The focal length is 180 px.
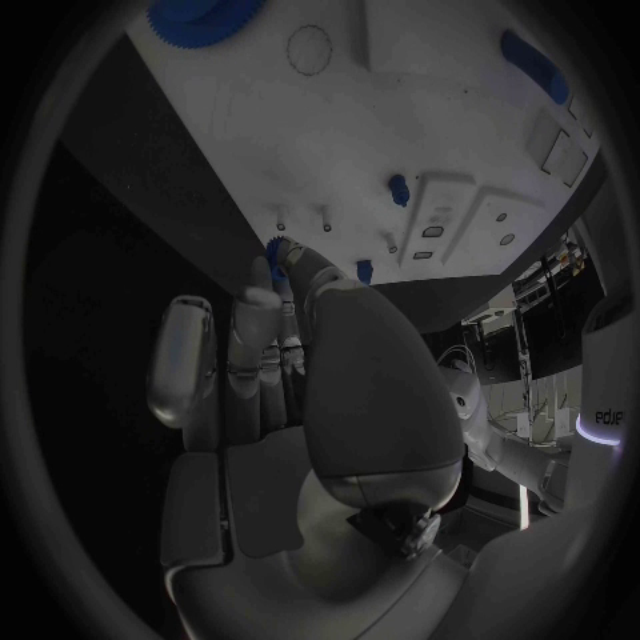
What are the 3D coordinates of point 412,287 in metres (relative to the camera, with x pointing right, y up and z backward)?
(0.171, 0.046, -0.288)

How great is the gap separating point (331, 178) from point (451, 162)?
0.10 meters

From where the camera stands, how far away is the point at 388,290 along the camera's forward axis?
0.980 ft

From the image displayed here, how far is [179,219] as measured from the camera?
0.14 metres

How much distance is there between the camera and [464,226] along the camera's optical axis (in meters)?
0.14

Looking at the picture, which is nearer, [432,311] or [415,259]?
[415,259]

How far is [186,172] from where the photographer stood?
10.3 cm

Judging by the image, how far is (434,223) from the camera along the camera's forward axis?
14.7 cm

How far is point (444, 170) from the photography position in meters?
0.10

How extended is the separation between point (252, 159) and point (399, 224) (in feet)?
0.48

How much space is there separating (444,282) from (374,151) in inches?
9.98

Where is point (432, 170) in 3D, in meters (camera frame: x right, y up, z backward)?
(0.094, 0.097, -0.107)

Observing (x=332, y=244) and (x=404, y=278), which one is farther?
(x=404, y=278)

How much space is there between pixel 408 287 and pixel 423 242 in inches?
5.03

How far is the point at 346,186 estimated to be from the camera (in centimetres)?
13.0

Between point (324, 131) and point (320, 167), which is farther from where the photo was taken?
point (320, 167)

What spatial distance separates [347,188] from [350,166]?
0.061 ft

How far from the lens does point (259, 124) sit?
0.09m

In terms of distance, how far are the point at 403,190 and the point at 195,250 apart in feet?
0.75

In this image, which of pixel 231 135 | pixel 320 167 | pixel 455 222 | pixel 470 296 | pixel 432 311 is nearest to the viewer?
pixel 231 135

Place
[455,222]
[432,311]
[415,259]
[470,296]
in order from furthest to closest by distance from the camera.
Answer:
1. [432,311]
2. [470,296]
3. [415,259]
4. [455,222]

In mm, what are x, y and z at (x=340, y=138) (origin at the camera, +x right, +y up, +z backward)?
(17, 98, -96)

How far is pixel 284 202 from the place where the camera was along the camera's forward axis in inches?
5.62
